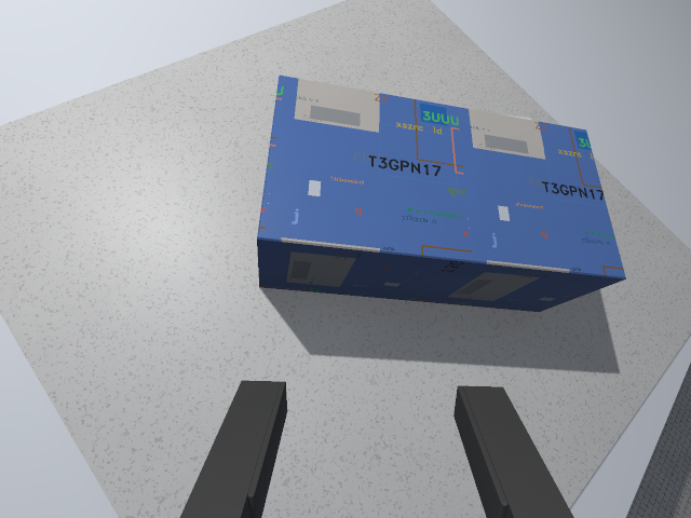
Need to know the nearer one: the box seen at [429, 203] or the spot at [569, 44].
=> The box seen at [429, 203] is nearer.
Find which of the spot at [132, 19] and the spot at [28, 364] lies farther from the camera.
=> The spot at [132, 19] is further.
The spot at [283, 312] is how far from the box seen at [429, 203]?
=> My estimate is 0.118 m.
The spot at [281, 325] from the spot at [28, 364], distance?
=> Approximately 0.143 m.
what depth is the spot at [283, 312] at
=> Roughly 0.253 m.
